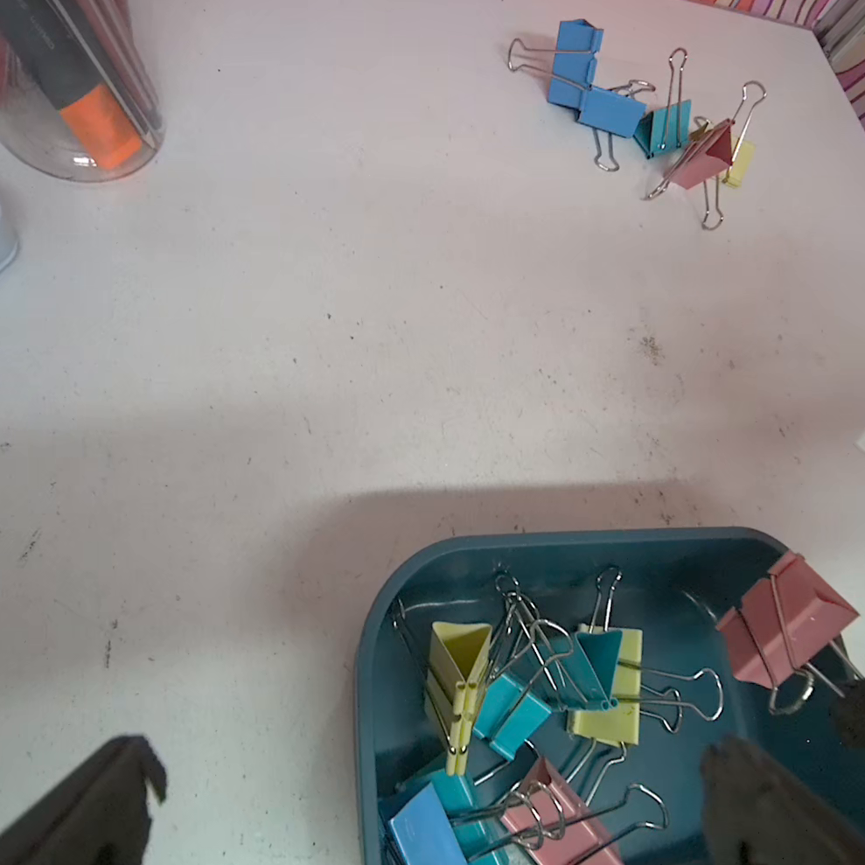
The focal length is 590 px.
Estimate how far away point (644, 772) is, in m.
0.30
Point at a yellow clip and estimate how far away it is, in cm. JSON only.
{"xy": [457, 659], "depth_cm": 24.3}
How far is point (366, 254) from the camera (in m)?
0.36
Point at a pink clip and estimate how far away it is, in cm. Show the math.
Pixel: (796, 612)
Opposite edges: (733, 673), (825, 581)
Span in the image = √((825 − 733)² + (673 − 581)²) = 130 px
Actual span ≈ 5.7 cm
Depth = focal length × actual span ÷ span in the image = 590 × 5.7 ÷ 130 = 25.9 cm
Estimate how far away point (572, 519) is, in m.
0.34
